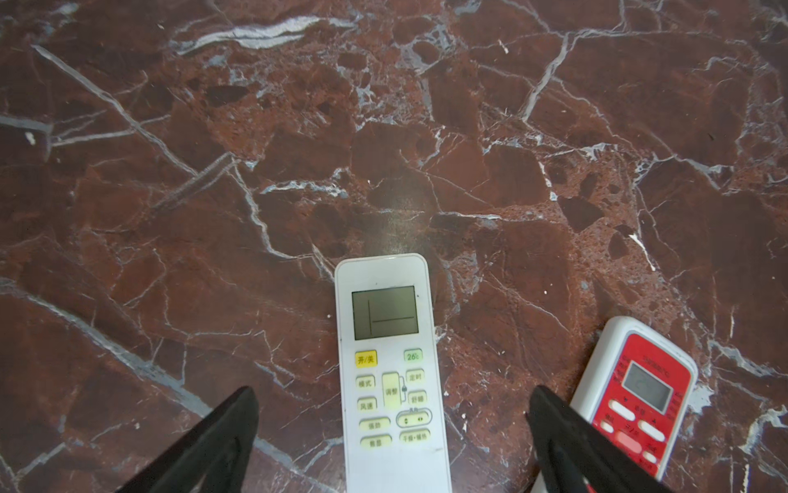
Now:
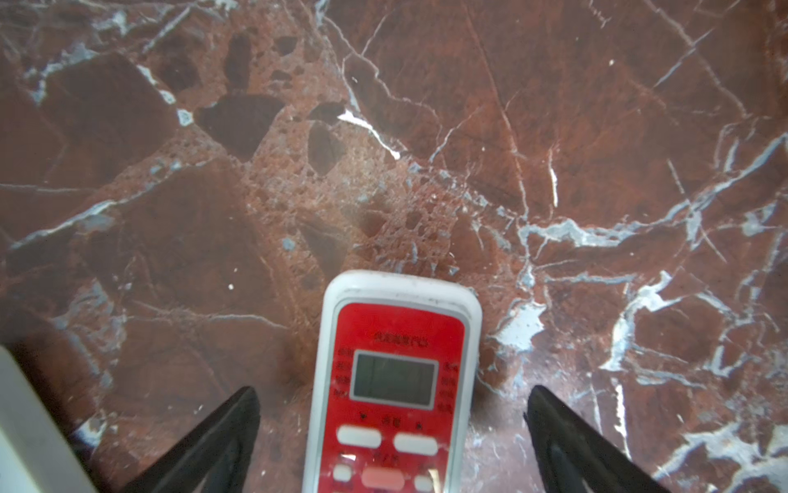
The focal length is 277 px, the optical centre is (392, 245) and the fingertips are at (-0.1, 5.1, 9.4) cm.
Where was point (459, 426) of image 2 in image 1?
[675, 432]
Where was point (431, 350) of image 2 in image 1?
[671, 381]
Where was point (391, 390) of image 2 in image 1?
[644, 392]
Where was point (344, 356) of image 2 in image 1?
[624, 361]
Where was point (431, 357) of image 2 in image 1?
[670, 385]
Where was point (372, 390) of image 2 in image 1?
[634, 387]
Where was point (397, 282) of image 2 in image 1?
[657, 335]
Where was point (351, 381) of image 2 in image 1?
[625, 376]
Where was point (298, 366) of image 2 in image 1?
[566, 356]
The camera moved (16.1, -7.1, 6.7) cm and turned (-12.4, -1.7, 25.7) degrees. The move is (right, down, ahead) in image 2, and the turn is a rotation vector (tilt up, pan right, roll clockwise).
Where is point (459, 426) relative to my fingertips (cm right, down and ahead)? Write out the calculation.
Same point in image 1: (675, 432)
Lens distortion: small
Corrected for the turn = (675, 432) rotated by (12.4, 1.7, -25.7) degrees = (712, 230)
Parallax in x = 712 - 459 = 253 px
Pixels from centre = 712 - 392 = 320 px
Depth = (focal length × move right - pixels from centre × move ahead) / parallax = (277 × 16.1 - 320 × 6.7) / 253 = (4459.7 - 2144) / 253 = 2315.7 / 253 = 9.2 cm
Right of the camera ≈ 2.2 cm
Down from the camera ≈ 5.6 cm
From the fingertips = (right, down, depth) - fingertips = (2.2, 5.6, 9.2) - (-0.1, 5.1, 9.4) = (2.3, 0.5, -0.2) cm
Between the fingers? maybe
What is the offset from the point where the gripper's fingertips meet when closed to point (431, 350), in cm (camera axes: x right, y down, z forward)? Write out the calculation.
Same point in image 1: (671, 381)
Lens distortion: small
Corrected for the turn = (671, 381) rotated by (12.4, 1.7, -25.7) degrees = (697, 186)
Parallax in x = 697 - 431 = 266 px
Pixels from centre = 697 - 392 = 305 px
Depth = (focal length × move right - pixels from centre × move ahead) / parallax = (277 × 16.1 - 305 × 6.7) / 266 = (4459.7 - 2043.5) / 266 = 2416.2 / 266 = 9.1 cm
Right of the camera ≈ 1.3 cm
Down from the camera ≈ 3.2 cm
From the fingertips = (right, down, depth) - fingertips = (1.3, 3.2, 9.1) - (-0.1, 5.1, 9.4) = (1.4, -1.9, -0.3) cm
Between the fingers? no
